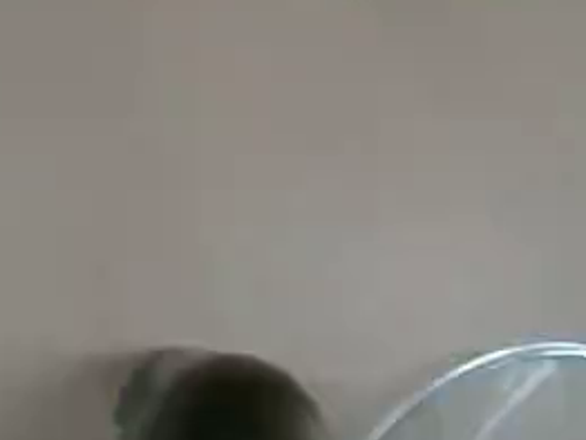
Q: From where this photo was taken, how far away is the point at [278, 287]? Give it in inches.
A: 21.5
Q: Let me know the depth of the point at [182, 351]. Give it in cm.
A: 50.0
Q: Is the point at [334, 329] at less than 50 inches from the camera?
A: Yes.
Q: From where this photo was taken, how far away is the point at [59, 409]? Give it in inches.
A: 19.6
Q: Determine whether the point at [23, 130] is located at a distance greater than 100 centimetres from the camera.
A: No.
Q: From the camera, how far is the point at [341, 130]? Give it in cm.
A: 57.2
